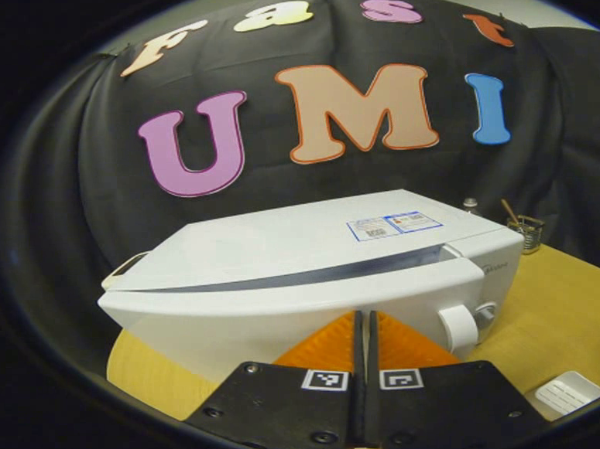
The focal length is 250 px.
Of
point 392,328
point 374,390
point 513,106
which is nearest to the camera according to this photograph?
point 374,390

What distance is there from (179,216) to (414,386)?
630 millimetres

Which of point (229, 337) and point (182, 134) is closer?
point (229, 337)

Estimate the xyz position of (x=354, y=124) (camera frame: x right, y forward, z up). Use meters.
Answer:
(0.114, 0.511, 0.260)

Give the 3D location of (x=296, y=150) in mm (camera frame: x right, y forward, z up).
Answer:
(-13, 531, 187)

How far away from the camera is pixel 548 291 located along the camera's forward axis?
0.897 feet

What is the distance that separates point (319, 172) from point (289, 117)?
0.16m

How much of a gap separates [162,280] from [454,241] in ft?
0.84

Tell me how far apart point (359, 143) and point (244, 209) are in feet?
1.05

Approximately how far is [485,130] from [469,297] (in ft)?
2.07

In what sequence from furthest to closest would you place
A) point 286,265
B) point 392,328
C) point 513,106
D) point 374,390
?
point 513,106
point 286,265
point 392,328
point 374,390

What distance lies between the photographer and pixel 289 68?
46.0cm

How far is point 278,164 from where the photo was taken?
1.782 ft

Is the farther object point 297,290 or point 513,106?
point 513,106

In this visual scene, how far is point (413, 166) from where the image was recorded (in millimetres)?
550

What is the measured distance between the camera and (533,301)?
27.3 cm

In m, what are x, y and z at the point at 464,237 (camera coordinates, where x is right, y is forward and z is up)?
(0.140, 0.177, -0.013)

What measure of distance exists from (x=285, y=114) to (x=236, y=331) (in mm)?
500

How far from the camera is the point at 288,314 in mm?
142

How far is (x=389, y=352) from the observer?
9.2 centimetres

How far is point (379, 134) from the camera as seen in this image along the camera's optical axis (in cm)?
52.0

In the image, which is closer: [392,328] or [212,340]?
[392,328]

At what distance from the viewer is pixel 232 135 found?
51.6 cm
